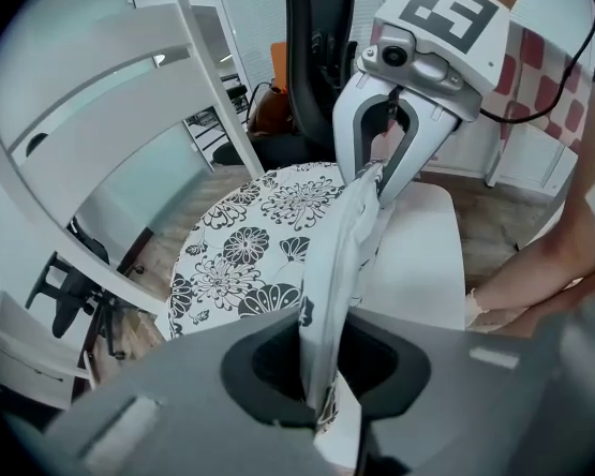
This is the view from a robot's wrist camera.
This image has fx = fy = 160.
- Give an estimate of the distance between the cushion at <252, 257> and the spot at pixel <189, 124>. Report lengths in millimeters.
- 1948 millimeters.
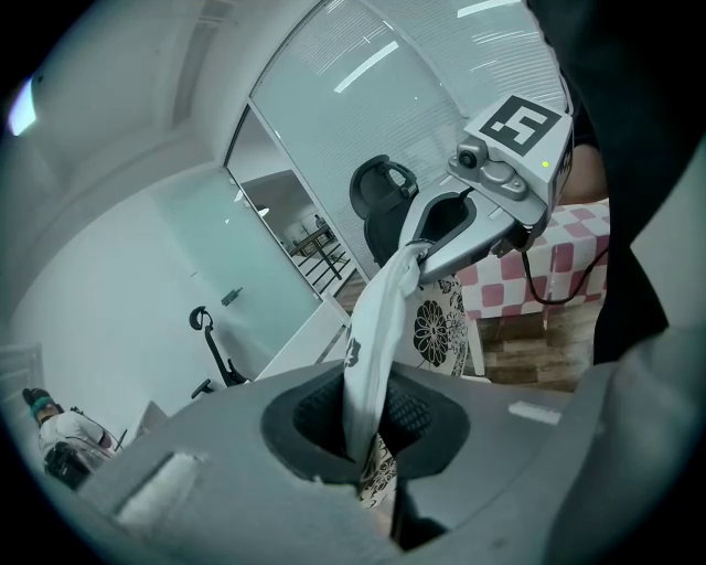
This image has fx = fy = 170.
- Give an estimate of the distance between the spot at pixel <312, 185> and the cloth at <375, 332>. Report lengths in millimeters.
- 1371 millimeters.
